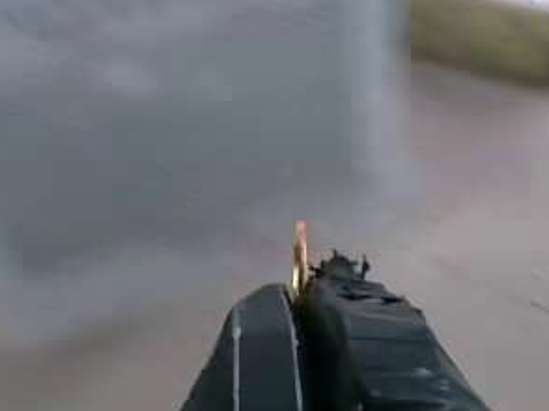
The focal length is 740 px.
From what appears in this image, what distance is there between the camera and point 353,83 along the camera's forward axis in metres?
0.251

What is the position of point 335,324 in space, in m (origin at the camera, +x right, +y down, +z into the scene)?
(0.006, 0.012, 0.074)

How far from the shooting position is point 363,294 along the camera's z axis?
8.2 centimetres

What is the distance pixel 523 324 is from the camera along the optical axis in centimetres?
26.0

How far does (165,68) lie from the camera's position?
22.5cm

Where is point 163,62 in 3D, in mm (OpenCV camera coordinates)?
(-34, -43, 225)

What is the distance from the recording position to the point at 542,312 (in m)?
0.263

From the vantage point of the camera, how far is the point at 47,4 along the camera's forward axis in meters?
0.204

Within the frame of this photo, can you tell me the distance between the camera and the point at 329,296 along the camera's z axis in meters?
0.081

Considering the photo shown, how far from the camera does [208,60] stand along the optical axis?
0.752 ft

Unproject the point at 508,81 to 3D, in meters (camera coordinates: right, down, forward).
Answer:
(0.114, -0.060, 0.373)

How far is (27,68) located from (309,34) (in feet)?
0.285

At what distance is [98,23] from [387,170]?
0.118 metres

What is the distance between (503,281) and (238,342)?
22.1 cm

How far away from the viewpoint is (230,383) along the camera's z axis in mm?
68
